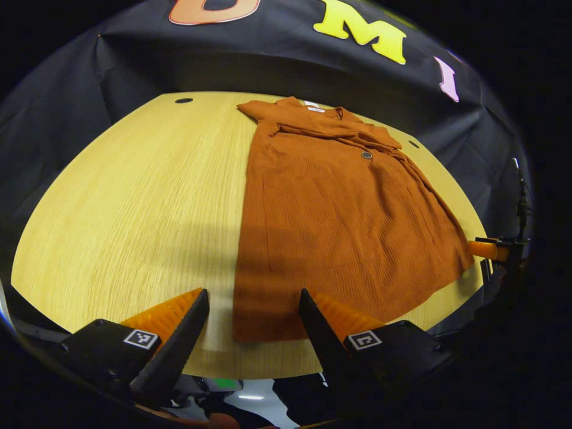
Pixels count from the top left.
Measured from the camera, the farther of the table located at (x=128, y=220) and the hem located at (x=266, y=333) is the table.
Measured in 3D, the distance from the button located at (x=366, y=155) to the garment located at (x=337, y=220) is twenty centimetres.
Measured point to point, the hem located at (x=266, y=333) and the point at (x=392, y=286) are thirteen centimetres apart.
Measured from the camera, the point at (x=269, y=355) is eleven centimetres away.
